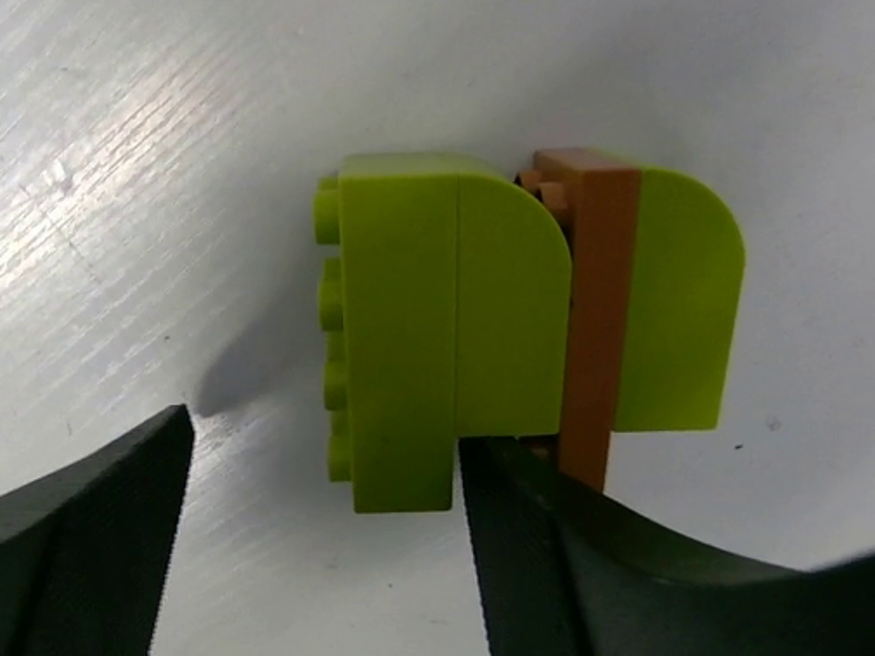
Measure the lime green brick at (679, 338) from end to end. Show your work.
Physical span ~ 4.2 cm
Edge pixels: (670, 430), (697, 182)
Apparent span = sqrt((697 - 670)**2 + (430 - 182)**2) = 249 px
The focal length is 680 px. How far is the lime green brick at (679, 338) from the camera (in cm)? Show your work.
Distance from the camera = focal length * physical span / apparent span = 680 * 4.2 / 249 = 11.5 cm
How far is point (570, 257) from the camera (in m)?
0.11
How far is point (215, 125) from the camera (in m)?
0.13
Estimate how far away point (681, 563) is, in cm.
6.9
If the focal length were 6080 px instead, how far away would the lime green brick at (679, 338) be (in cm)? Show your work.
Distance from the camera = focal length * physical span / apparent span = 6080 * 4.2 / 249 = 102.6 cm
